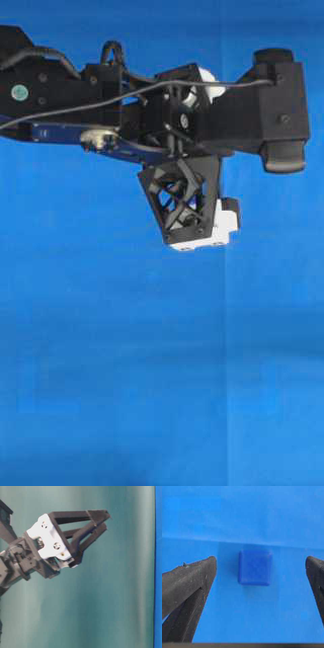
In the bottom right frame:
the blue block at 255,568 width across (centimetres) ... 3.7
